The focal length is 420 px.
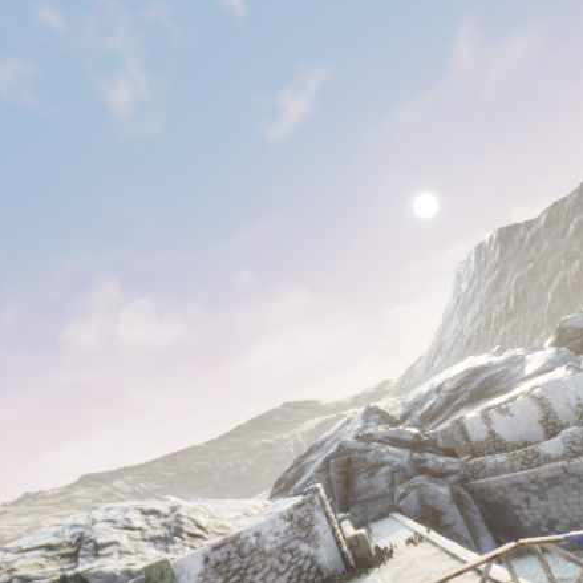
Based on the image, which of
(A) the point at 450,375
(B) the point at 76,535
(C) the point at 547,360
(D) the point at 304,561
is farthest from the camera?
(A) the point at 450,375

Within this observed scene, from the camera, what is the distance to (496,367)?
33782 millimetres

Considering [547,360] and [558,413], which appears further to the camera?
[547,360]

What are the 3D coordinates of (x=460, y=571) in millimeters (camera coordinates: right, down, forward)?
(3040, 5075, 6968)

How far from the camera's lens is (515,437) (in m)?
19.4

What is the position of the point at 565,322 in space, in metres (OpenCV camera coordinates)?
(25.05, 3.06, 37.29)

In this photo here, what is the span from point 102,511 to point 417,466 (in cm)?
1770

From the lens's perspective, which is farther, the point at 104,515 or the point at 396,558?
the point at 104,515

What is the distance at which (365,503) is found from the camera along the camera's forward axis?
892 inches

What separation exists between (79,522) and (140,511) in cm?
334

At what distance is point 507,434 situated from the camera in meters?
19.7

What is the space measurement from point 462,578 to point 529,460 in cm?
1055

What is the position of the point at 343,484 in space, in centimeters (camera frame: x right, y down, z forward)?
(313, 1163, 2404)

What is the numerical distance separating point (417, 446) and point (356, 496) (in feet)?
15.3

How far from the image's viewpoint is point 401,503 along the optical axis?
66.7 feet

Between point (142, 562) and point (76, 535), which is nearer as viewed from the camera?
point (142, 562)

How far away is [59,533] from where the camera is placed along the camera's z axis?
66.0 ft

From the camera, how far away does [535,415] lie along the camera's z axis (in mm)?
18357

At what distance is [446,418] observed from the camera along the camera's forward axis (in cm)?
3012

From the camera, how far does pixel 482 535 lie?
18431 millimetres

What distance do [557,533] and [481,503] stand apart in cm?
399

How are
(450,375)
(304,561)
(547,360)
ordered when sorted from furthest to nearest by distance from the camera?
(450,375) → (547,360) → (304,561)

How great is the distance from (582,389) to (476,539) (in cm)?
852
